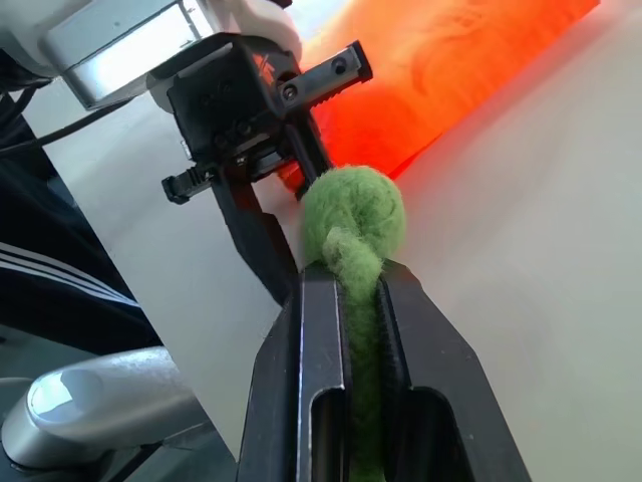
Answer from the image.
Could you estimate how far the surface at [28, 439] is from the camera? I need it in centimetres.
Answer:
~31.2 cm
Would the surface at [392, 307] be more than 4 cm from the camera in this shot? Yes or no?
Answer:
Yes
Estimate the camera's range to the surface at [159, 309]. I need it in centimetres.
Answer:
~20.8 cm
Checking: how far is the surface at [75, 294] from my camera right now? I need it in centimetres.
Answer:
~76.7 cm
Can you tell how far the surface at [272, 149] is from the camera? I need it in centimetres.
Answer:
~16.3 cm
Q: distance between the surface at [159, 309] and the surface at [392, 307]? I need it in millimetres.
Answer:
~169 mm
